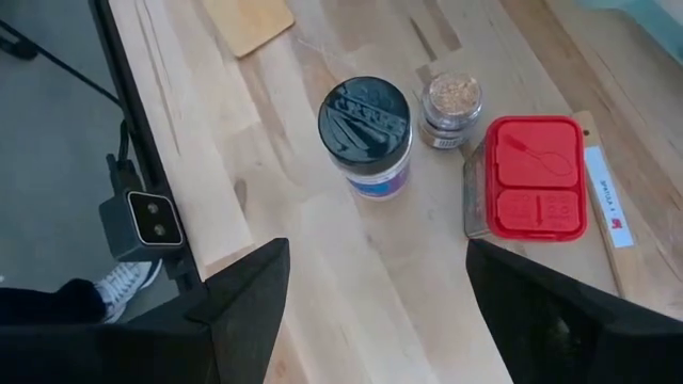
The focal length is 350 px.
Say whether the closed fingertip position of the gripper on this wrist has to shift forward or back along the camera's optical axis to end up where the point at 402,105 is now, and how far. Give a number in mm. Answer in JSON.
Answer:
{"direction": "forward", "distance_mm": 54}

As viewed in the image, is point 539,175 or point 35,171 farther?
point 35,171

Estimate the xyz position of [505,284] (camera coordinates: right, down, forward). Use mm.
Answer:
(38, 22, 84)

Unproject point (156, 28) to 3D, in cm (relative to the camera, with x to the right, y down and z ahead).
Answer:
(-18.6, -16.1, 33.3)

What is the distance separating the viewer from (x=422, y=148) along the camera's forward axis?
271mm

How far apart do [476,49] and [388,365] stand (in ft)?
0.832

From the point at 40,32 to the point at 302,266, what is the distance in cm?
173.1

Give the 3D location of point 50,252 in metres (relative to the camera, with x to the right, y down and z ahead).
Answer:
(-1.022, 0.201, 1.175)

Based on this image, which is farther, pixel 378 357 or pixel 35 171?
pixel 35 171

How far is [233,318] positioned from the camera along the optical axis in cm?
6.5

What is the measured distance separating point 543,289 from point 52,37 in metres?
1.836

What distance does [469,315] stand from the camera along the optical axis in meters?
0.244

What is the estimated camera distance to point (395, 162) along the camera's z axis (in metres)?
0.176

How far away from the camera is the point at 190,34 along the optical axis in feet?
1.065

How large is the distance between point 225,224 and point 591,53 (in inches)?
12.56

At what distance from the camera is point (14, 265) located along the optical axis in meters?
1.186

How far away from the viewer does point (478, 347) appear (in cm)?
24.0

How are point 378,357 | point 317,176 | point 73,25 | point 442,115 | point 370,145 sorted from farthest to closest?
point 73,25, point 317,176, point 378,357, point 442,115, point 370,145

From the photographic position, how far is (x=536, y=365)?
0.241 ft

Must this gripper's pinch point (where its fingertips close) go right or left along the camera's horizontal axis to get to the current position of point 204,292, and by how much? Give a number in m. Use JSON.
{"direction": "left", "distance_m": 0.039}

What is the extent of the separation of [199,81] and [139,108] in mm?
63

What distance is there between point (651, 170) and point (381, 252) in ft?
0.658

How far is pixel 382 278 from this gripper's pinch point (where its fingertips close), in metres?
0.156

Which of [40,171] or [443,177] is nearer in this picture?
[443,177]

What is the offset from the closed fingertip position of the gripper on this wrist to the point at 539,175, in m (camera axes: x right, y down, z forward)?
(0.088, -0.028, 0.067)

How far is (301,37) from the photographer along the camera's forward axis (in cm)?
30.6

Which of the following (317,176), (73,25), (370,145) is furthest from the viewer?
(73,25)
